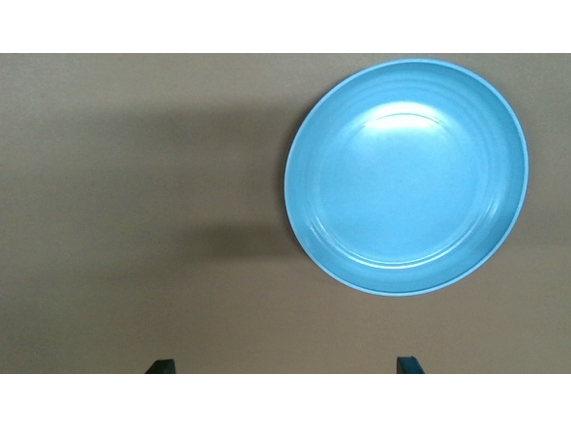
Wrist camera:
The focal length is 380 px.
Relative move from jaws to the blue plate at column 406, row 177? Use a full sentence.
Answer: Getting the fingertips onto the blue plate at column 406, row 177 requires moving 0.09 m to the right, 0.08 m up and 0.17 m forward.
